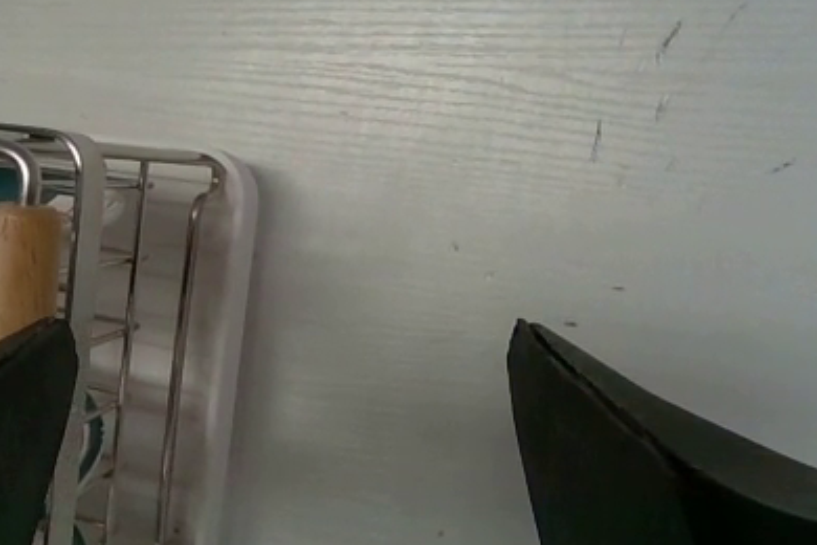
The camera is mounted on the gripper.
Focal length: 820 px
Thinking about the rack near column 153, row 281, would the wooden handle near column 19, row 288 need to go farther away from the camera or closer to the camera to end up in the same spot? farther
Should the gripper move to the right or to the left in order to pull away from the wooden handle near column 19, row 288? right
right or left: gripper position relative to the rack near column 153, row 281 in the photo? right
